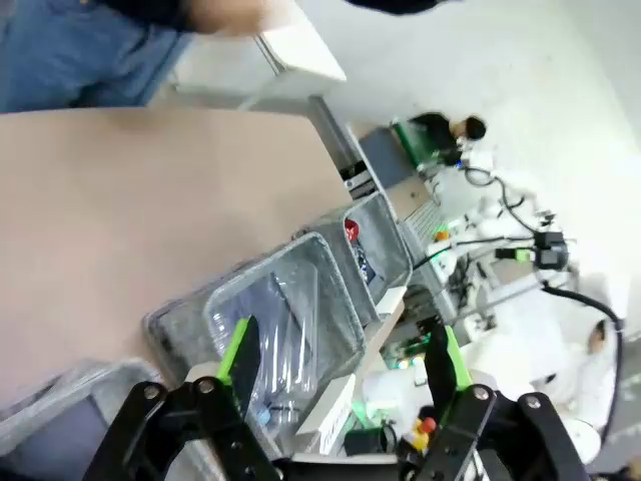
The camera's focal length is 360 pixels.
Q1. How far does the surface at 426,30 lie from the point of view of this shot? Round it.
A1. 2.29 metres

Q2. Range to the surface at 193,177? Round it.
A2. 0.54 metres

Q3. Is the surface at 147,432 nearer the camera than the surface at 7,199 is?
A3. yep

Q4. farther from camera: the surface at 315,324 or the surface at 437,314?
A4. the surface at 437,314

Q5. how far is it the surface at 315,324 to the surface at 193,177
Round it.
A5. 0.31 metres

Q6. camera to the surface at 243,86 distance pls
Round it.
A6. 2.13 metres

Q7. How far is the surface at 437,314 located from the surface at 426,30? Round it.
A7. 2.01 metres

